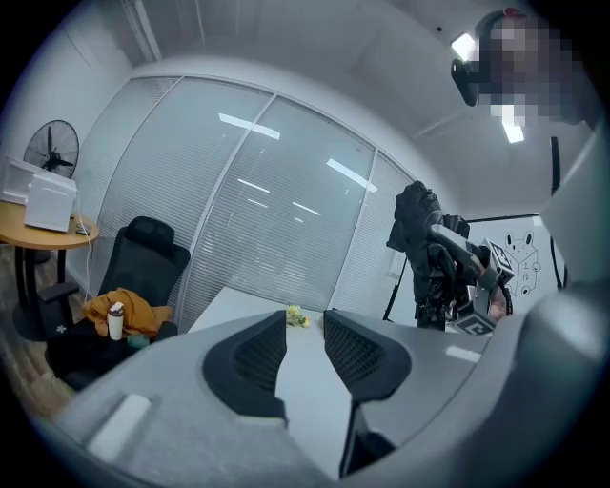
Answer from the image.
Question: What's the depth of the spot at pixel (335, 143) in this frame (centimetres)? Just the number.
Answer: 114.5

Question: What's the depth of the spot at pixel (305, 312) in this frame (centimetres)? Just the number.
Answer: 99.8

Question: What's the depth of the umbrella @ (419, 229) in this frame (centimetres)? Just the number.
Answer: 19.9

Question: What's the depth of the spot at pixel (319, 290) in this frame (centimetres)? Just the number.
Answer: 111.1

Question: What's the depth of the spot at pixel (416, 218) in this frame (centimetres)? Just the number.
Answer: 21.0

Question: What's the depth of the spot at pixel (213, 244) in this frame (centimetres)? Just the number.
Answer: 89.5

